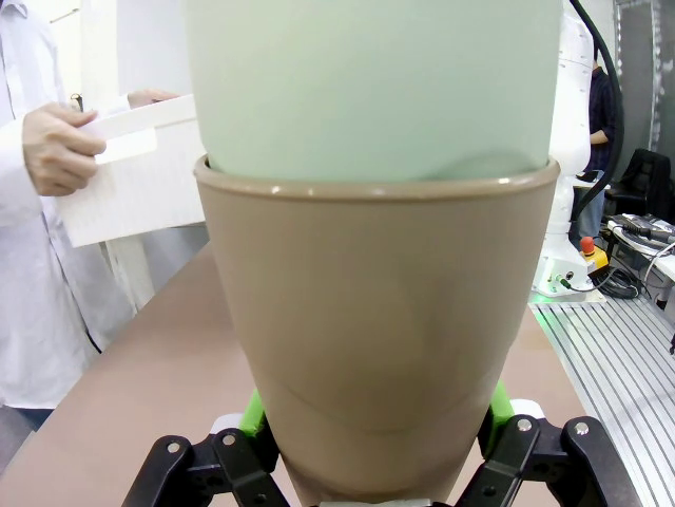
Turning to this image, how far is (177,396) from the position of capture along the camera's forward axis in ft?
1.255

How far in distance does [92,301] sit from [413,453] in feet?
2.192

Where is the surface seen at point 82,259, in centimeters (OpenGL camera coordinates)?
(-43.4, 0.1, -55.1)

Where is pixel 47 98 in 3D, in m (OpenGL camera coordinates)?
(-0.464, 0.257, -0.446)

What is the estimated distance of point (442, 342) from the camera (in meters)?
0.065

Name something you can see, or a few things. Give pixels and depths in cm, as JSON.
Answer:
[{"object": "mint cup", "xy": [374, 86], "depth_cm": 4.8}, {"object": "tan cup", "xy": [374, 337], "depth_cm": 6.3}]

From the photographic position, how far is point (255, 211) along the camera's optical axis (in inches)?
2.19

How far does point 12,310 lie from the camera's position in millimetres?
424

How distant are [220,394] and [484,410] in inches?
14.18

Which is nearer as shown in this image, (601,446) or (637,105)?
(601,446)

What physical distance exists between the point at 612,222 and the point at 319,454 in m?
1.381

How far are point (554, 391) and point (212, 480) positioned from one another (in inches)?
15.92

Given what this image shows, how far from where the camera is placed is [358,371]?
2.64 inches

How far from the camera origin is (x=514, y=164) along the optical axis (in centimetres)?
5.7

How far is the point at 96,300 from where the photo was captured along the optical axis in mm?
587

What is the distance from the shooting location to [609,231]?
1064 millimetres

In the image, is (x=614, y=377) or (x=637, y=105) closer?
(x=614, y=377)

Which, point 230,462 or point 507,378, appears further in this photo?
point 507,378
